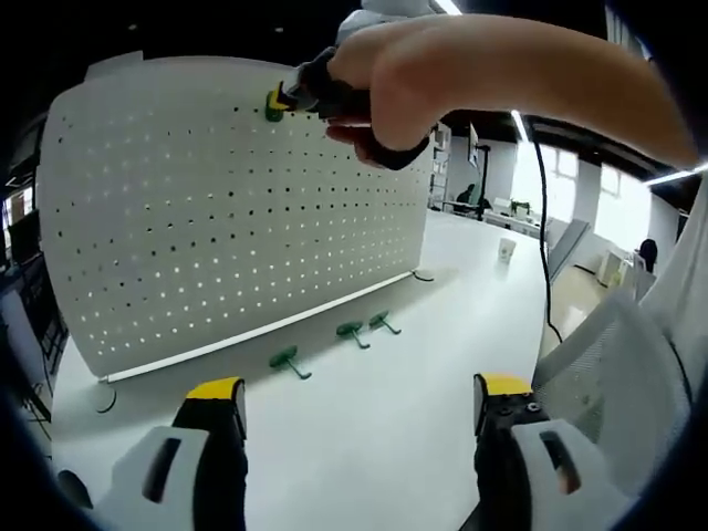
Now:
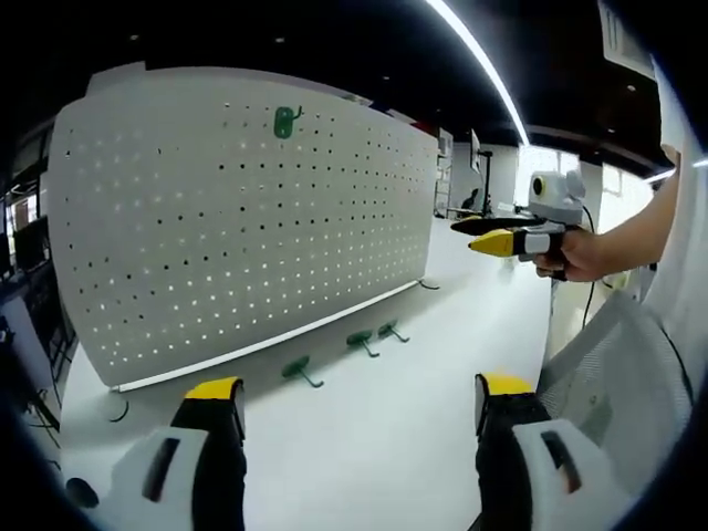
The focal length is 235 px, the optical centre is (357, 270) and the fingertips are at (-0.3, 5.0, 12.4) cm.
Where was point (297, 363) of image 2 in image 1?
[285, 353]
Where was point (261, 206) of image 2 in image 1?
[251, 191]
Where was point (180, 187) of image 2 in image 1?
[171, 172]
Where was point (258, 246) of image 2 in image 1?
[247, 232]
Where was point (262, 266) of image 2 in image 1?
[251, 252]
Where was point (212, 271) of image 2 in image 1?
[201, 257]
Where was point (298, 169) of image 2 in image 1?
[289, 155]
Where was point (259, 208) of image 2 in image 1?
[248, 193]
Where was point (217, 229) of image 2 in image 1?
[206, 214]
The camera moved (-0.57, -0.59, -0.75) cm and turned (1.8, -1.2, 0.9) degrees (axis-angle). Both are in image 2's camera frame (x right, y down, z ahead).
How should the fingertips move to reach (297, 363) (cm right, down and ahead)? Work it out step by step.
Same point in image 1: (285, 353)
Lens distortion: small
Corrected for the turn = (285, 353) rotated by (-1.8, 1.2, -0.9) degrees = (291, 362)
Parallax in x = 291 - 297 = -6 px, too small to triangulate
Estimated depth ≈ 28.6 cm
Right of the camera ≈ -8.0 cm
Down from the camera ≈ 12.2 cm
From the fingertips = (right, down, depth) - fingertips = (-8.0, 12.2, 28.6) - (-0.3, 5.0, 12.4) = (-7.7, 7.2, 16.2) cm
Between the fingers? no
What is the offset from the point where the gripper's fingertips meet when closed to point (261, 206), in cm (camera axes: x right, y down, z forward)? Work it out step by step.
Same point in image 1: (251, 191)
Lens distortion: too large to triangulate
Estimated depth ≈ 26.5 cm
Right of the camera ≈ -11.9 cm
Down from the camera ≈ -8.0 cm
From the fingertips = (right, down, depth) - fingertips = (-11.9, -8.0, 26.5) - (-0.3, 5.0, 12.4) = (-11.6, -13.0, 14.1) cm
Between the fingers? no
